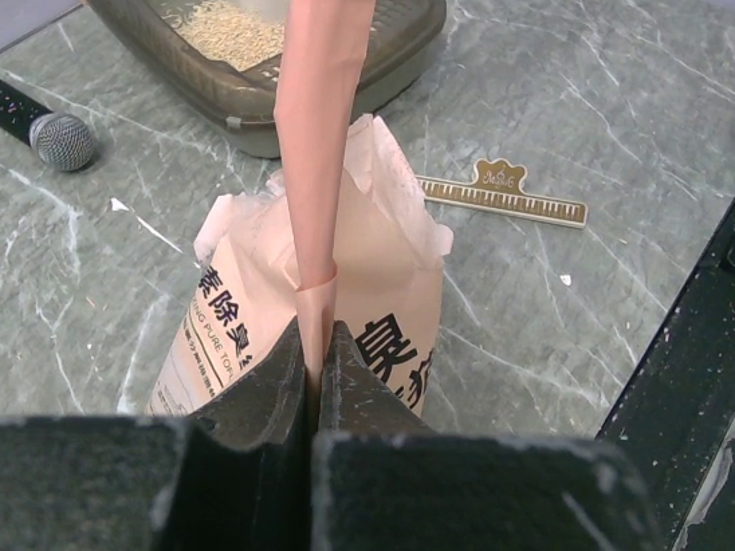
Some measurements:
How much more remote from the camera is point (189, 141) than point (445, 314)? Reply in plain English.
Estimated 97 mm.
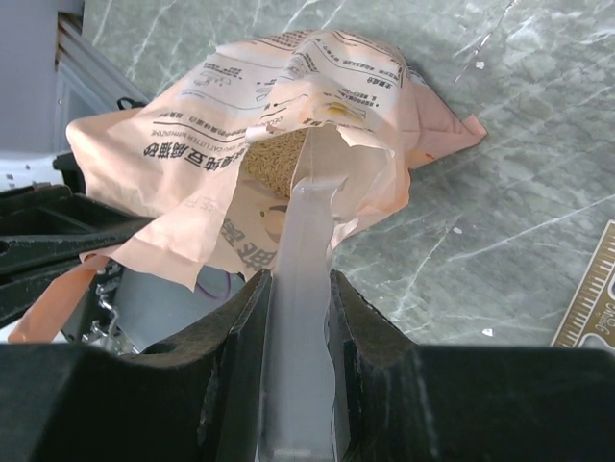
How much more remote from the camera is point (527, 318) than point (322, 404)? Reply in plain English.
Estimated 225 mm.
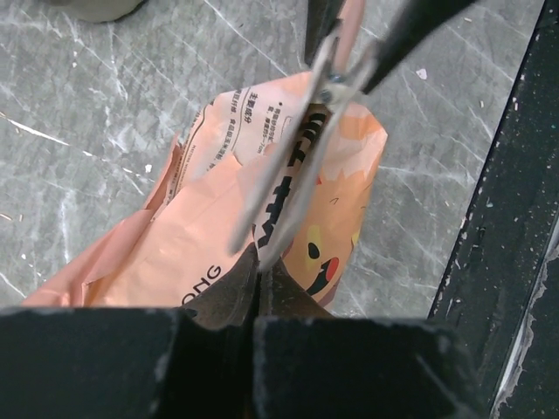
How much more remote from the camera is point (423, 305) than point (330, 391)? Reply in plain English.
Estimated 233 mm.
